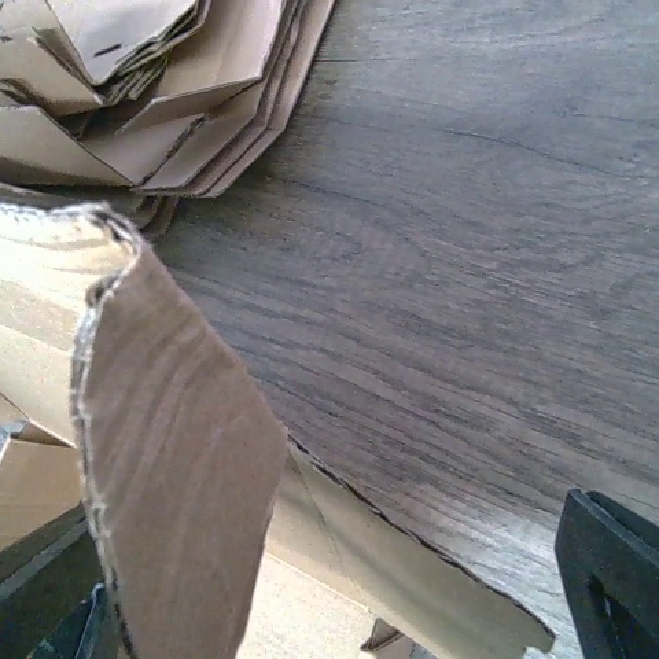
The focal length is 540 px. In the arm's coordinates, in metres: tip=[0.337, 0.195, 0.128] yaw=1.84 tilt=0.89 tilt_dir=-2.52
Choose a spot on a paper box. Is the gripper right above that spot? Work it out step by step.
Paper box: pixel (146, 387)
Spot straight below the gripper: (349, 522)
Gap right in the picture ≈ 0.000 m
Gap up in the picture ≈ 0.011 m
Picture right, in the arm's axes = (cos(yaw), sin(yaw)) = (cos(1.84), sin(1.84)) = (-0.266, 0.964)
Picture up, in the arm's axes = (-sin(yaw), cos(yaw)) = (-0.964, -0.266)
Move = gap right × picture right + gap up × picture up = 0.000 × (-0.266, 0.964) + 0.011 × (-0.964, -0.266) = (-0.011, -0.003) m
New position = tip + move = (0.337, 0.195) + (-0.011, -0.003) = (0.326, 0.192) m
Length of the move = √((-0.011)² + (-0.003)²) = 0.011 m
Lined up (within 0.02 m)? 0.011 < 0.02, so yes
